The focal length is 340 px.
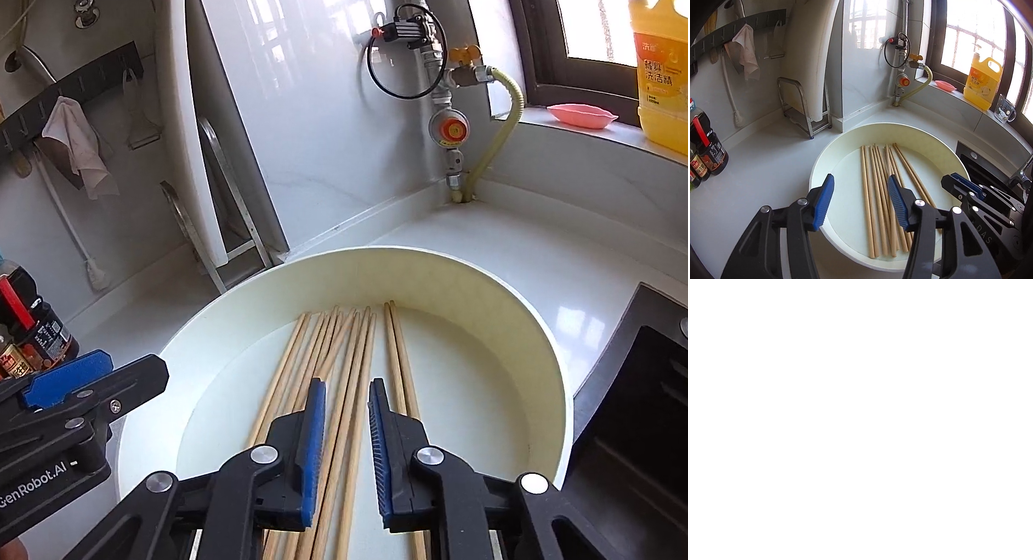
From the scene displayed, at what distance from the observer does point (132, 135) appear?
0.42 m

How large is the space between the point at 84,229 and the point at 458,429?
61.8cm

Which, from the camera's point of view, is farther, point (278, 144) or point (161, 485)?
point (278, 144)

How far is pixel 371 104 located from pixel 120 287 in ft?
1.70

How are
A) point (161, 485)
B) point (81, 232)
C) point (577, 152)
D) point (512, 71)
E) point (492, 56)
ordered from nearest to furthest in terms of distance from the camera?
point (161, 485), point (577, 152), point (492, 56), point (512, 71), point (81, 232)

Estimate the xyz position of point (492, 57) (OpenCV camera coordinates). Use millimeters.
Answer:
(211, -329, 375)

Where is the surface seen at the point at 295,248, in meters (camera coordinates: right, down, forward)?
(-0.060, -0.040, 0.417)

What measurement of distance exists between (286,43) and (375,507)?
1.434ft

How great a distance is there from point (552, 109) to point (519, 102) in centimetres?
7.2

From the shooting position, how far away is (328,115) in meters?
0.38

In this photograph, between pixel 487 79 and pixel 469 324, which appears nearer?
pixel 469 324

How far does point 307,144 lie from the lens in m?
0.38

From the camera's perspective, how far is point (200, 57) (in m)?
0.30

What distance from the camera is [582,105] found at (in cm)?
33.4

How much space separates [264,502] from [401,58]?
49.7 cm

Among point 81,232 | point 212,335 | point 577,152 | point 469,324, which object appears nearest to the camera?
point 469,324

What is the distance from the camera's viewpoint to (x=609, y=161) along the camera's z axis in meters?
0.29

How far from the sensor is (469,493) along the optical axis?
0.06m

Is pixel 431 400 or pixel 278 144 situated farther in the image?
pixel 278 144

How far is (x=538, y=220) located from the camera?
1.358 ft

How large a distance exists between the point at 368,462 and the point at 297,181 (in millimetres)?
314

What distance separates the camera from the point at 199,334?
0.27 m

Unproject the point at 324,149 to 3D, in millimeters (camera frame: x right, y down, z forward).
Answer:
(-25, -160, 390)
